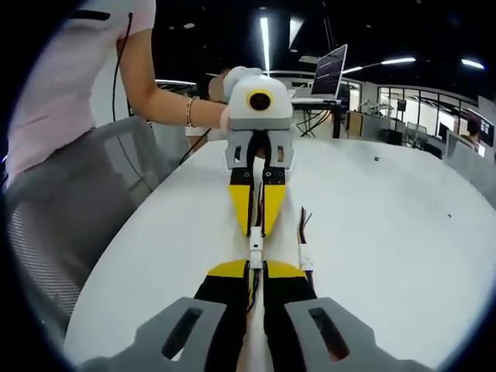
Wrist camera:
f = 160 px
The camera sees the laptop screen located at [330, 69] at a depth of 48.2 cm.
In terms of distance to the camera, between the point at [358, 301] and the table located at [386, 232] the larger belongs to the table located at [386, 232].
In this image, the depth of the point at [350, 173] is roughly 29.7 cm.
